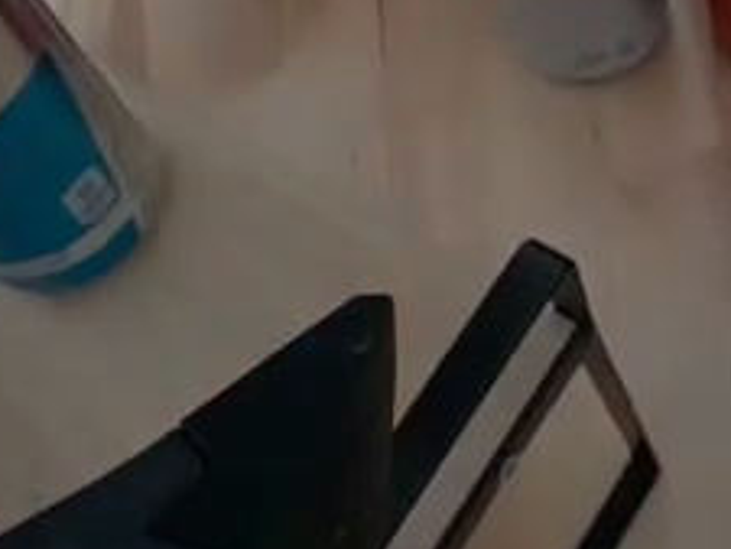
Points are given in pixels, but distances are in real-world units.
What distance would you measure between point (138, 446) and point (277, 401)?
17.6 centimetres

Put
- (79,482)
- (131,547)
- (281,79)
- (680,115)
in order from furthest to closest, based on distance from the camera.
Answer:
1. (281,79)
2. (680,115)
3. (79,482)
4. (131,547)

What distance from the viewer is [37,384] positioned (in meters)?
0.266

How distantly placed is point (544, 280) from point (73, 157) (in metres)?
0.109

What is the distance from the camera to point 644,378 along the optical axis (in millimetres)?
365

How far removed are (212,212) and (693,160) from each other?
0.203m

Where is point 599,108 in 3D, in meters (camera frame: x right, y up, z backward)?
(0.094, 0.067, -0.412)

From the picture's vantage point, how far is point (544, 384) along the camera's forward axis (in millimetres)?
228

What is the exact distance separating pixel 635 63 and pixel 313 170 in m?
0.141

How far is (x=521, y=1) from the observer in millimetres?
375

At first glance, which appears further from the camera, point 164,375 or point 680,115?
point 680,115

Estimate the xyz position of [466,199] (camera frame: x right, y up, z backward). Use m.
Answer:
(0.041, 0.030, -0.417)

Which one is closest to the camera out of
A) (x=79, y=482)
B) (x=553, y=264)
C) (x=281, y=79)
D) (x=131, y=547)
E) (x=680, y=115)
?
(x=131, y=547)

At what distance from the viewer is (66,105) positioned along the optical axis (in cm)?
23.3

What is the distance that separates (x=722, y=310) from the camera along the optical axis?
36.4 cm

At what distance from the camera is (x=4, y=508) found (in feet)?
0.834

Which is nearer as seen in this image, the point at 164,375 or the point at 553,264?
the point at 553,264

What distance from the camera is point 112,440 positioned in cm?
25.2

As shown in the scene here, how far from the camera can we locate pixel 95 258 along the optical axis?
26.1 cm

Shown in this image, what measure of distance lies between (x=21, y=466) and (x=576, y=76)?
0.841 ft

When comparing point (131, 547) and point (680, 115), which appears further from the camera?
point (680, 115)

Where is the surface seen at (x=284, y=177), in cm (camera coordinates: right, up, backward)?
(-2.0, 2.5, -27.1)

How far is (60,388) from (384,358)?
0.598ft
